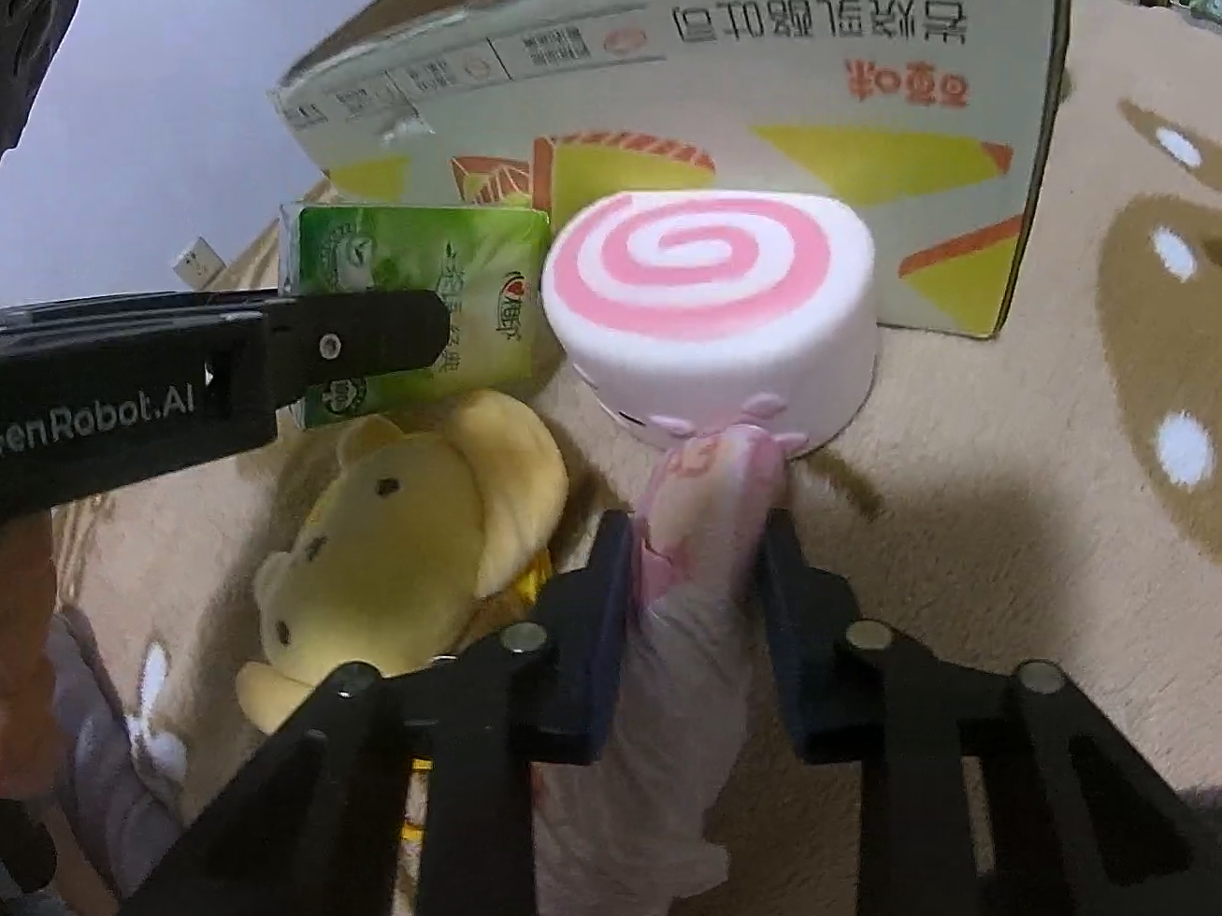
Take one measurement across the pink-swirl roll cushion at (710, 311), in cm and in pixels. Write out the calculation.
Actual size ≈ 5.9 cm
Opposite edges: (704, 433), (717, 190)
Size in pixels = √((717 − 704)² + (433 − 190)²) = 243 px
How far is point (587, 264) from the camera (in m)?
0.134
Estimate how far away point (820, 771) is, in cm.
10.4
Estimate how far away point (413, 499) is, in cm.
12.3
